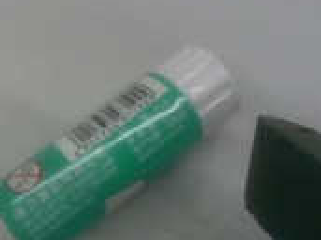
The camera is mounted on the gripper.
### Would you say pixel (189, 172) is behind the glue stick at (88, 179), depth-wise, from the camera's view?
yes

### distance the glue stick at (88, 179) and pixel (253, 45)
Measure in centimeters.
about 7.9 centimeters

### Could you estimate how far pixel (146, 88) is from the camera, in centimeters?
about 11.1 centimeters

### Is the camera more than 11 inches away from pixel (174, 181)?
no

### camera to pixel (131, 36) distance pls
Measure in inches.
about 5.6 inches

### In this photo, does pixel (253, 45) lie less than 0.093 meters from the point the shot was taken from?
no

